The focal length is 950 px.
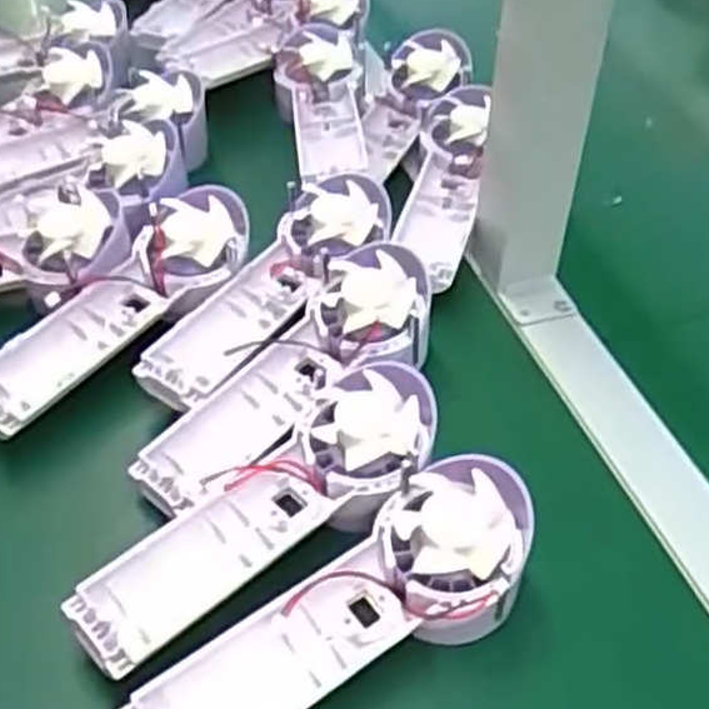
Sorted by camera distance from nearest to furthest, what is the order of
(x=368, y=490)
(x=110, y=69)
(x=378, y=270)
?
(x=368, y=490), (x=378, y=270), (x=110, y=69)

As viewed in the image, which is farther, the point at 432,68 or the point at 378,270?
the point at 432,68

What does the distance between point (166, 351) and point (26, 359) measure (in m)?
0.07

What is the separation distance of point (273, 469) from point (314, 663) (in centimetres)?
9.1

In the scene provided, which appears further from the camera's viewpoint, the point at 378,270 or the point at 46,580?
the point at 378,270

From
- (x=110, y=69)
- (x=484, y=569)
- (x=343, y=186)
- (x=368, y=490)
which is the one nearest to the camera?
(x=484, y=569)

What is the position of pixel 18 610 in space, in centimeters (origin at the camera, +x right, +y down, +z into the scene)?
(-14.8, 11.2, 43.1)

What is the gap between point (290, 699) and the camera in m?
0.36

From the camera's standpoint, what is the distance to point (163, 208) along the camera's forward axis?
52.7 centimetres

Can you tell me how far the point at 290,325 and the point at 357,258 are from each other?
50mm

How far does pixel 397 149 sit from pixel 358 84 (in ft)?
0.20

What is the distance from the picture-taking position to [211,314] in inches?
20.24

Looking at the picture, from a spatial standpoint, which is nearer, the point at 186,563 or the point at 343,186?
the point at 186,563

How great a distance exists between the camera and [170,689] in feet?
1.19

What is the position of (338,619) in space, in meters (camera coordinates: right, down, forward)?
(-0.006, 0.107, 0.389)

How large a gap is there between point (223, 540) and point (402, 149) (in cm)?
32.3

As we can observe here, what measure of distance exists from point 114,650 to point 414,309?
21.3 cm

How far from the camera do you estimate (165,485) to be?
43.5 cm

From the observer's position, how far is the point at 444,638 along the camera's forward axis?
0.40 metres

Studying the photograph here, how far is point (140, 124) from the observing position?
0.58 m

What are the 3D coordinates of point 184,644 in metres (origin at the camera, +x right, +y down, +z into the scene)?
(-0.065, 0.111, 0.375)

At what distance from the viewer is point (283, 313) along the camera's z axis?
19.98 inches

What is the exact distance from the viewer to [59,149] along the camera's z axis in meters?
0.60
